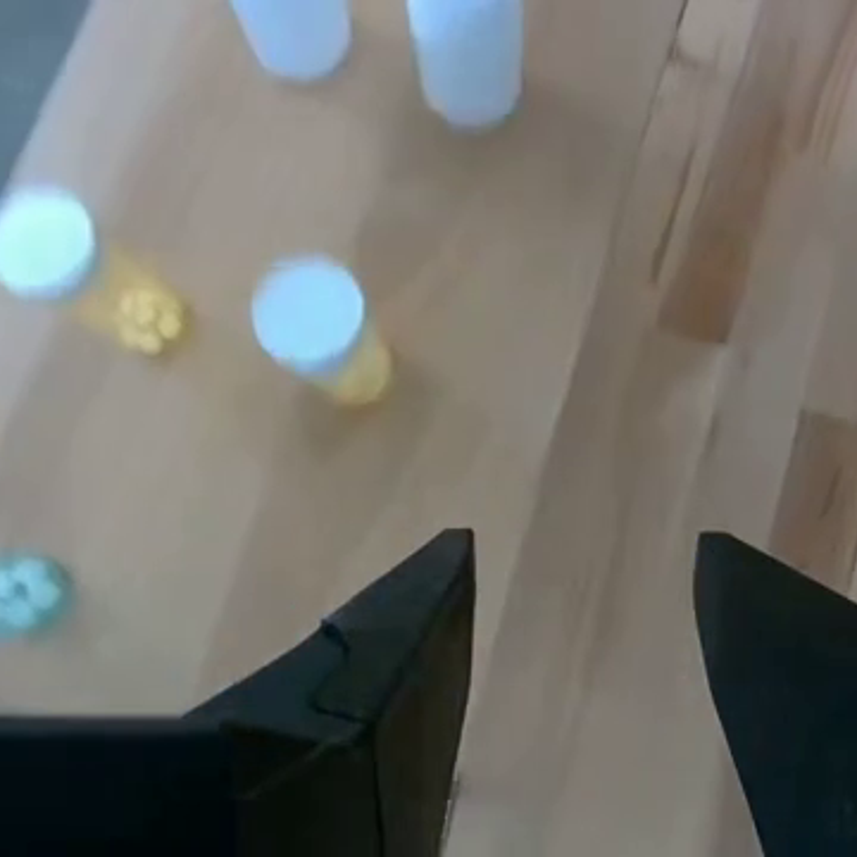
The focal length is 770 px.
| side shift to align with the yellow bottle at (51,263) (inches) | 5 left |
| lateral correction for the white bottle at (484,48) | left |
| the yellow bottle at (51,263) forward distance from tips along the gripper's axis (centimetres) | 9 |
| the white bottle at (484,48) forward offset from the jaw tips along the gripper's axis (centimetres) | 15 |
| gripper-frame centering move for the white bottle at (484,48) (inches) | 1 left, 3 up |
